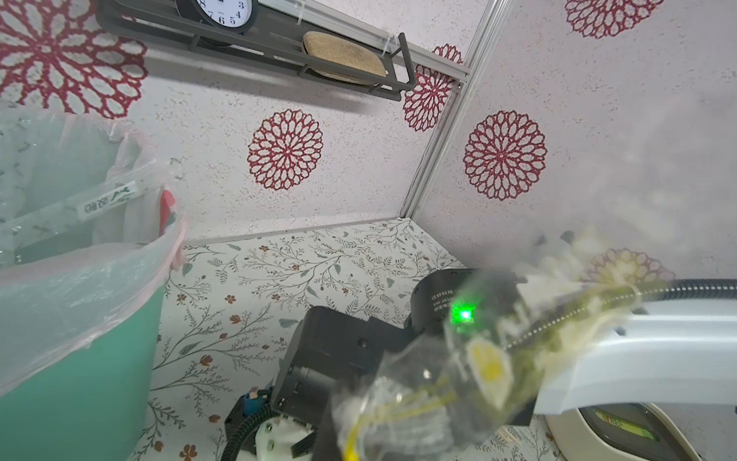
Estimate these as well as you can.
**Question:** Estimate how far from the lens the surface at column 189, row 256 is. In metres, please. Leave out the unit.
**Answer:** 0.561

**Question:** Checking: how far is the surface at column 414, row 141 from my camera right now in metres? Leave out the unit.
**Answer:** 0.868

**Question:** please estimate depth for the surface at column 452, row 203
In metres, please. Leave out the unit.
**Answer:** 0.931

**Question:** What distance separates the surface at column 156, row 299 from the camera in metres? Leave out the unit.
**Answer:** 0.226

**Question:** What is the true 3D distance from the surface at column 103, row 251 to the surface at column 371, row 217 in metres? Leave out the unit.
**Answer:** 0.764

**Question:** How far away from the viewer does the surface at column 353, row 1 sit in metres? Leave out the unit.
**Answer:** 0.557

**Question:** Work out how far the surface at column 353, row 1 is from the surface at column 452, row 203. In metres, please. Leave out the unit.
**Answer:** 0.551

